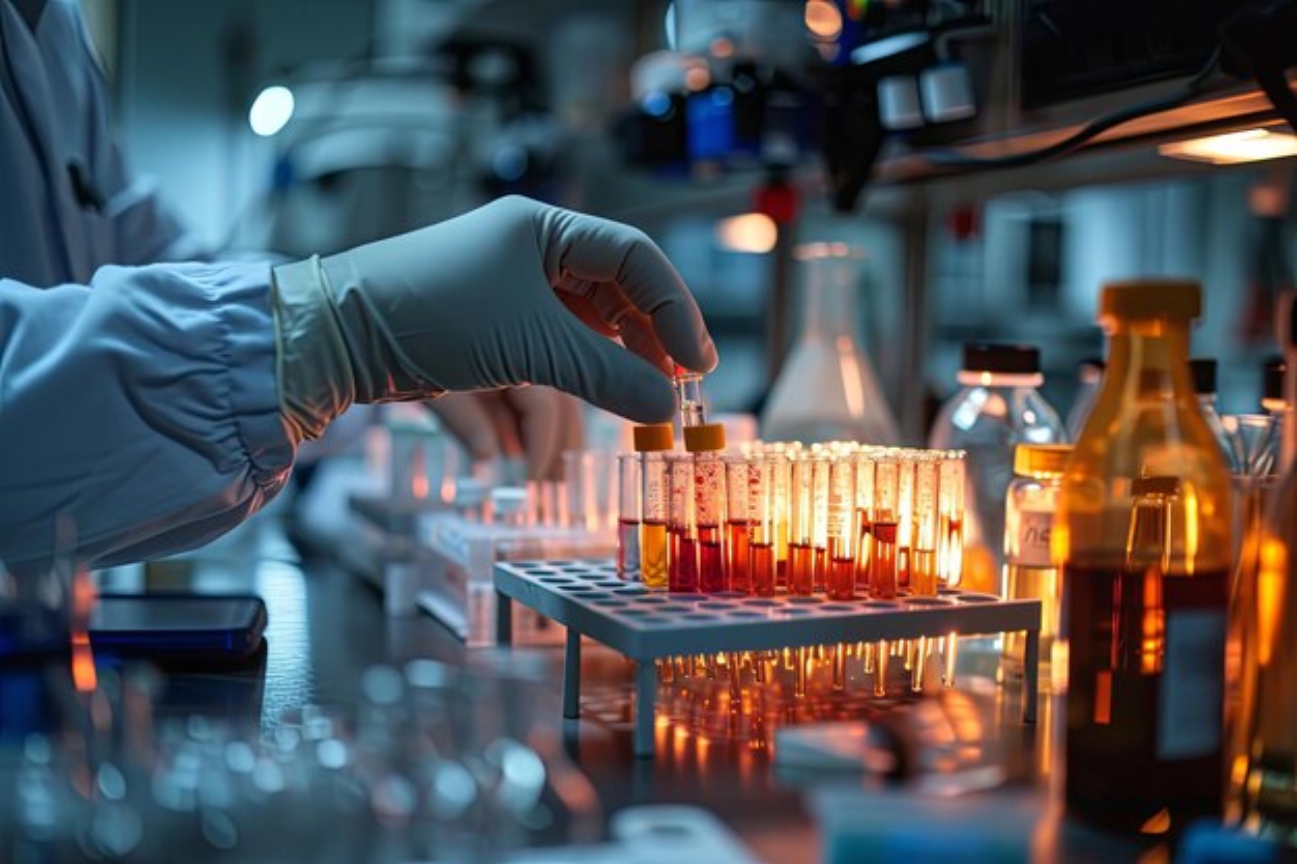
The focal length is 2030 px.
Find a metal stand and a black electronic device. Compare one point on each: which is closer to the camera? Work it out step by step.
Metal stand: pixel (736, 622), depth ≈ 86.4 cm
Black electronic device: pixel (177, 626), depth ≈ 104.1 cm
Depths: 86.4 < 104.1
Closer: metal stand
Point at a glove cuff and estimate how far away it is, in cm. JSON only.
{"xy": [309, 349], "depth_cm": 96.6}
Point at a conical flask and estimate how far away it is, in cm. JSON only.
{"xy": [827, 361], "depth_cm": 135.9}
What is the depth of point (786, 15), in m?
1.387
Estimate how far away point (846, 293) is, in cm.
139.1
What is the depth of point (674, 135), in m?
1.463
